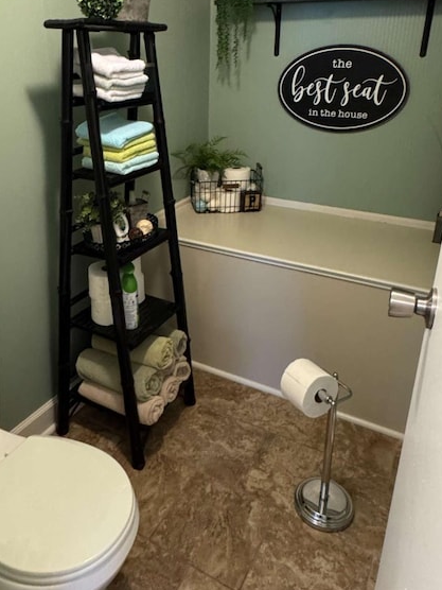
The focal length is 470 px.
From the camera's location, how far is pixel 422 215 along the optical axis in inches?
90.0

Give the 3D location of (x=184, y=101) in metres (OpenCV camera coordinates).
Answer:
(-0.18, -0.99, 2.26)

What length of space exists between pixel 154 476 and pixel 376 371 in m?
0.94

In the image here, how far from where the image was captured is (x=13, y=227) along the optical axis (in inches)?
59.2

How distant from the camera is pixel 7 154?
4.61 ft

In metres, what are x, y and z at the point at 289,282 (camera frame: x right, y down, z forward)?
(0.28, -0.06, 1.95)

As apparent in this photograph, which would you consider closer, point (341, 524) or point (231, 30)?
point (341, 524)

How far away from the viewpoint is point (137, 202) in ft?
5.69

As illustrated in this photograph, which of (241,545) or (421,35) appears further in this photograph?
(421,35)

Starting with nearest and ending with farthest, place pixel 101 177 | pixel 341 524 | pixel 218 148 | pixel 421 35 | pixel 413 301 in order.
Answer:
pixel 413 301, pixel 101 177, pixel 341 524, pixel 421 35, pixel 218 148

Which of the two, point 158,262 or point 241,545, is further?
point 158,262

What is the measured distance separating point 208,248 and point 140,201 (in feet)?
1.37

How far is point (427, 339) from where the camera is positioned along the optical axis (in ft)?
2.92

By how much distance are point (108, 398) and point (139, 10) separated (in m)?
1.38

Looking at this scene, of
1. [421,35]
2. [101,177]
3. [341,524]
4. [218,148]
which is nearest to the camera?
[101,177]

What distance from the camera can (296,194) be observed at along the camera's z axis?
250 cm

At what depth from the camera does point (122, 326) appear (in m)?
1.59

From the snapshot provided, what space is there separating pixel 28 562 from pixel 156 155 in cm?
121

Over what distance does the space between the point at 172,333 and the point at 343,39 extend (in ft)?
5.14

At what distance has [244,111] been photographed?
2424 millimetres

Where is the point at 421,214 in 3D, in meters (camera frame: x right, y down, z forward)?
(0.95, -0.39, 2.29)

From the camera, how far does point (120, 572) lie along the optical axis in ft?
4.91

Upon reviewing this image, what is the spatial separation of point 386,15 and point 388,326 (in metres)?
1.37
